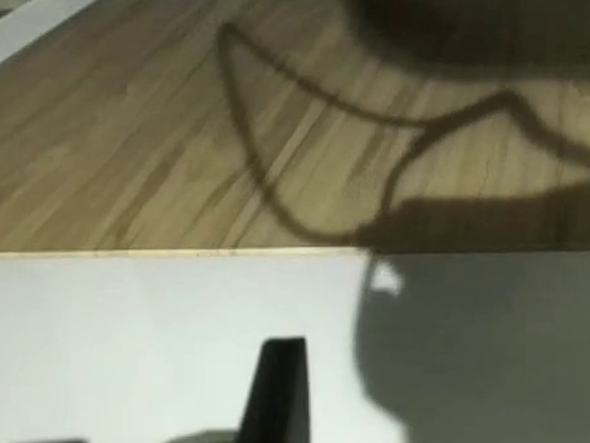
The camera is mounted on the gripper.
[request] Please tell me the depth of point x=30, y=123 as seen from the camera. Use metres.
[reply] Close to 1.123 metres.
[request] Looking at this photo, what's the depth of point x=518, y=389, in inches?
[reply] Maybe 21.0 inches.
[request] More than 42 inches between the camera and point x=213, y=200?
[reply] No.
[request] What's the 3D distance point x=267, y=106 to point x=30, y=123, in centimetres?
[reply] Close to 28.5 centimetres.
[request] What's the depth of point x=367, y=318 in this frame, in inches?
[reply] Close to 24.8 inches.
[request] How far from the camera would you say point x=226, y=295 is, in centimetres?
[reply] About 69.2 centimetres from the camera.
